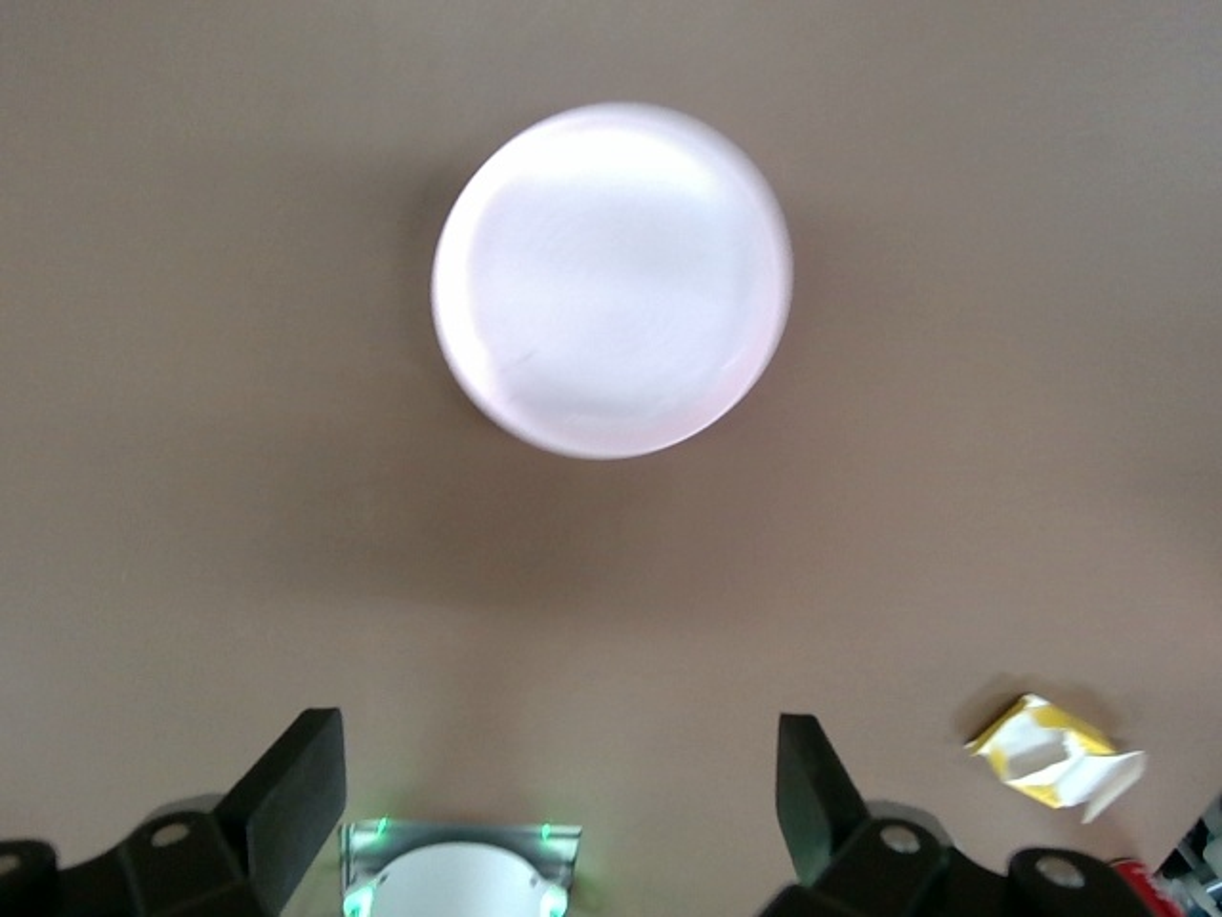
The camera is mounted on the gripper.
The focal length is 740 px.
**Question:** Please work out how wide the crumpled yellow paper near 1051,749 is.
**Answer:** 7.7 cm

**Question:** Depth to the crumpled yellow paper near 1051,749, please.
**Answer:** 57.9 cm

